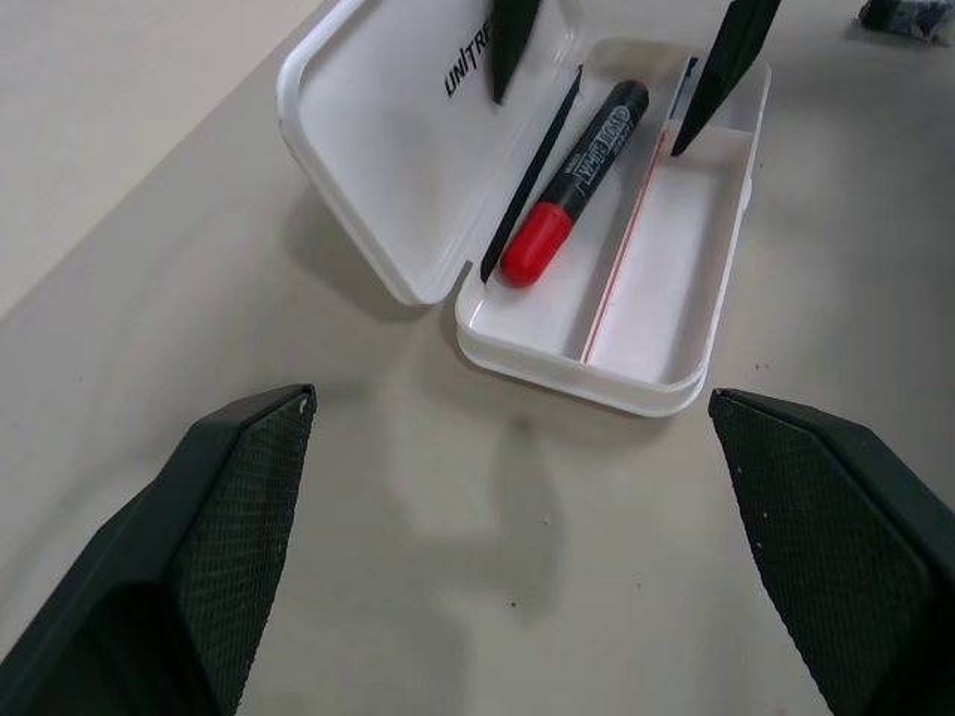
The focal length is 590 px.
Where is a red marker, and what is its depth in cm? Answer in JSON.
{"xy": [545, 230], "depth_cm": 22.6}
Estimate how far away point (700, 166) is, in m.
0.254
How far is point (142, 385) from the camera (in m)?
0.221
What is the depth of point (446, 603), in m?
0.166
